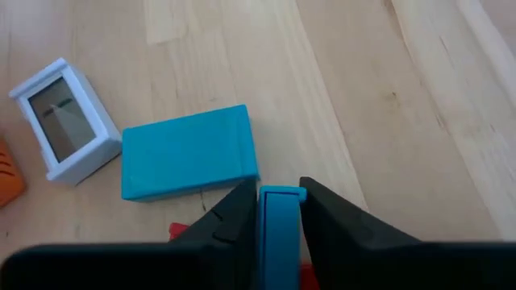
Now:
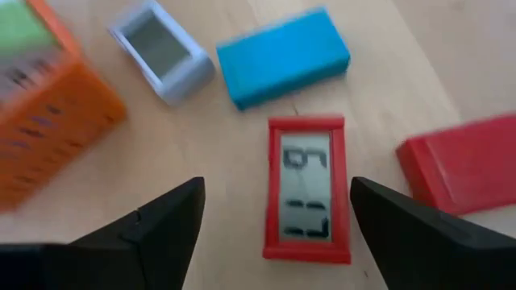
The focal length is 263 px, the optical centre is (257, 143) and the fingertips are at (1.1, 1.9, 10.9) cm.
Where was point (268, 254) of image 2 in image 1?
out of view
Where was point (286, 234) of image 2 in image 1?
out of view
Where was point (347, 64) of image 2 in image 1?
[257, 176]
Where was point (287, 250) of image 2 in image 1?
out of view
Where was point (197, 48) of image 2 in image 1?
[103, 130]
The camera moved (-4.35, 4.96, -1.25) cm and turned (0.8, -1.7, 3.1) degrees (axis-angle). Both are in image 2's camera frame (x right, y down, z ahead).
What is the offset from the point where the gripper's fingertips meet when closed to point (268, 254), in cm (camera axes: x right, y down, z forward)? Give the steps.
Match in image 1: out of view, so can't triangulate
Depth by eye ≈ 10.9 cm
Right of the camera = (x - centre x) · depth / focal length = (268 - 257) · 10.9 / 263 = 0.5 cm
Down from the camera = (y - centre y) · depth / focal length = (254 - 143) · 10.9 / 263 = 4.6 cm
Offset = (right, down, depth) - fingertips = (0.5, 4.6, 10.9) - (1.1, 1.9, 10.9) = (-0.6, 2.7, 0.0) cm
Between the fingers? no
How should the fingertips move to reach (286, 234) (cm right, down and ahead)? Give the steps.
Match in image 1: out of view, so can't triangulate
Depth by eye ≈ 11.1 cm
Right of the camera = (x - centre x) · depth / focal length = (286 - 257) · 11.1 / 263 = 1.2 cm
Down from the camera = (y - centre y) · depth / focal length = (234 - 143) · 11.1 / 263 = 3.8 cm
Offset = (right, down, depth) - fingertips = (1.2, 3.8, 11.1) - (1.1, 1.9, 10.9) = (0.1, 1.9, 0.2) cm
Between the fingers? no
